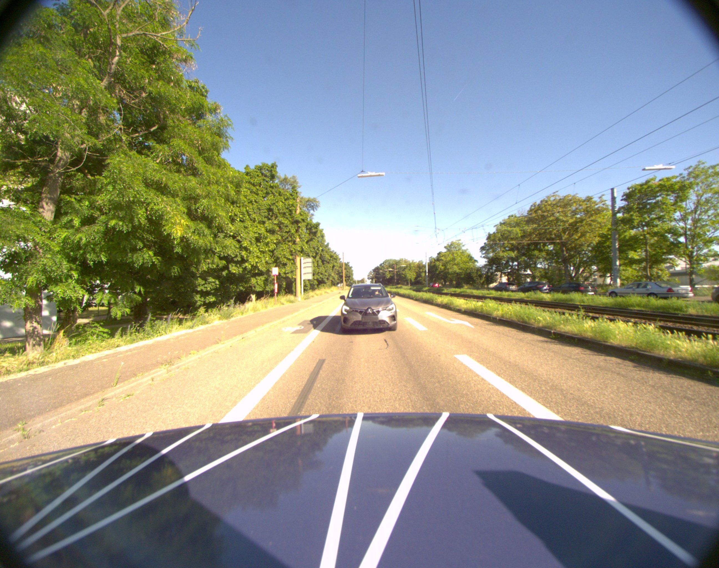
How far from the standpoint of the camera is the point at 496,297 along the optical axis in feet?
78.6

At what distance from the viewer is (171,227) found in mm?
5473

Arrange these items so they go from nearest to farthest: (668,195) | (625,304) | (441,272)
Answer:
(625,304) → (668,195) → (441,272)

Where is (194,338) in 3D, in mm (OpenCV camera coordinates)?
(-5478, 1715, 8335)

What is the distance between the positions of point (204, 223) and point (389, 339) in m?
6.61

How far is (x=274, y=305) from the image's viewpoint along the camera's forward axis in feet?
60.5

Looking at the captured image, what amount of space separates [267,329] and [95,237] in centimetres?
547

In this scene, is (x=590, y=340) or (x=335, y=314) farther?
(x=335, y=314)

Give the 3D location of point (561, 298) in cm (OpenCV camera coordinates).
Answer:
(1329, 80, 1677)

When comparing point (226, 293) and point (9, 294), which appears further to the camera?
point (226, 293)

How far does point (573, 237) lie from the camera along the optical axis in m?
33.4

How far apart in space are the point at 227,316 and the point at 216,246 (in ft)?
16.0

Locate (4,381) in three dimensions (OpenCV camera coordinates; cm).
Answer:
(-658, 175, 466)

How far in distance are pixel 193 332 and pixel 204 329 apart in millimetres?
662

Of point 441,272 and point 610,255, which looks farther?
point 441,272

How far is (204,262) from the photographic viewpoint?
8.65 metres

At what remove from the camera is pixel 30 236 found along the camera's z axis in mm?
5245

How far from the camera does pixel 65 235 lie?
6.17 metres

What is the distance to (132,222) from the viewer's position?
5.61m

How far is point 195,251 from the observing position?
7.04m

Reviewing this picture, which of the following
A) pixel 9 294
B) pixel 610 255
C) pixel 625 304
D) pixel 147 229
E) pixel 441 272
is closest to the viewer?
pixel 9 294

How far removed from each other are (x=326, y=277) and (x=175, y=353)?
1571 inches

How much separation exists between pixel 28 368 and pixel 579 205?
134ft
